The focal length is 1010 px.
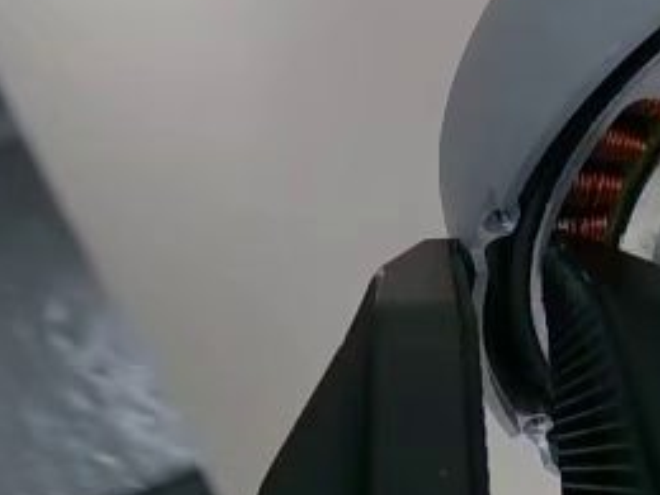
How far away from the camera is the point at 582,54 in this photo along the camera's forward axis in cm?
8.2

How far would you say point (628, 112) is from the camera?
0.284 feet

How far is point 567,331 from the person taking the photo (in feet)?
0.263

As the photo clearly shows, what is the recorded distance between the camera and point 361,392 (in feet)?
0.232

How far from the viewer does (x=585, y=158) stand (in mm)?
86

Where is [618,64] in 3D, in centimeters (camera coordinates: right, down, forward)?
(2.3, -1.5, 7.8)

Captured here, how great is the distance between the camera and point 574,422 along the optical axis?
8.0 centimetres

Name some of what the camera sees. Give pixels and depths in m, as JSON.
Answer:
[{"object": "housing", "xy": [602, 36], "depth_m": 0.080}]

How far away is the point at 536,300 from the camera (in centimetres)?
9.5

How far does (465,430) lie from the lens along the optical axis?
0.221 feet
